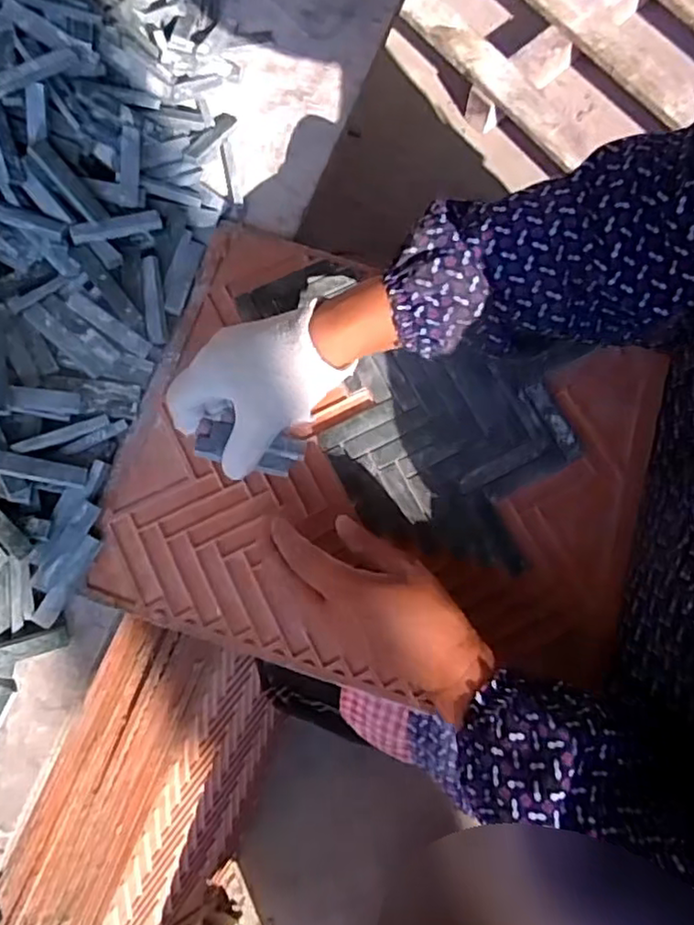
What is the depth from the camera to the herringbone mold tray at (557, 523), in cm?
45.5
